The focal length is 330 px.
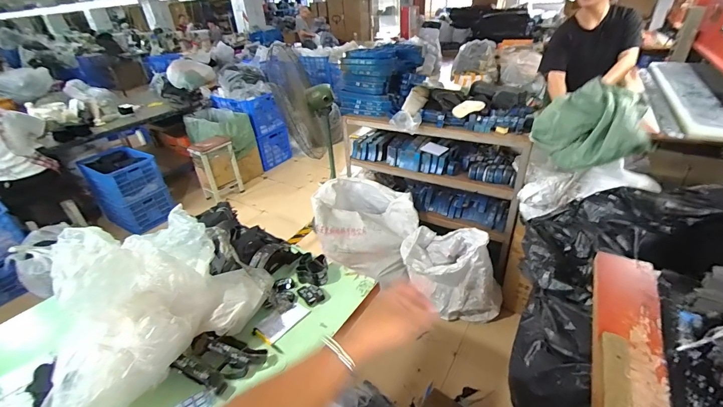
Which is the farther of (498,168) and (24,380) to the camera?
(498,168)

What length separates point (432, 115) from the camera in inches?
71.77

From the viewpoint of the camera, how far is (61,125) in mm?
2081

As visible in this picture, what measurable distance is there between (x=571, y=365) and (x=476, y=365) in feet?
2.15

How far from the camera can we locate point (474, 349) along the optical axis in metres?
1.76

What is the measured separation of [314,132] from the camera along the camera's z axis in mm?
2530

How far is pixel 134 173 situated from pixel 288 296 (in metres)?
1.89

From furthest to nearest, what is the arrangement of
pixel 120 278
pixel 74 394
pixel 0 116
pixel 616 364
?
pixel 0 116, pixel 120 278, pixel 74 394, pixel 616 364

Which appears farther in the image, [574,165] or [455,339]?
[455,339]

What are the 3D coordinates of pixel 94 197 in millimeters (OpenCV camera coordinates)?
(-1758, -41, 2177)

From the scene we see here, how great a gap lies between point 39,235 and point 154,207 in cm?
83.0

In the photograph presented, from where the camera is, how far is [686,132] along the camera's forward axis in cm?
153.3

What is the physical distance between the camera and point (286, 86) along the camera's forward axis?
2.23m

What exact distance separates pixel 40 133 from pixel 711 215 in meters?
2.94

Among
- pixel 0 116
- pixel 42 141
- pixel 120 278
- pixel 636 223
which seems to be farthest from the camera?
pixel 42 141

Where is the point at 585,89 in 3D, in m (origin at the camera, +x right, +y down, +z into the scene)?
(1.031, -0.525, 1.523)

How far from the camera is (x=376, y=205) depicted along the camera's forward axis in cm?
224.0

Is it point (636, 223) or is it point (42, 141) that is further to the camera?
point (42, 141)

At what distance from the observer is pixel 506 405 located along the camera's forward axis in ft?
4.99

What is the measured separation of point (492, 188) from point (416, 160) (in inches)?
17.82

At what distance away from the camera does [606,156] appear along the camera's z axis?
137.7 centimetres

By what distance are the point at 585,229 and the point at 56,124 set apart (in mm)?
2917

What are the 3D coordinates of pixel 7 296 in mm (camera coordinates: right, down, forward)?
(-1808, 475, 1690)
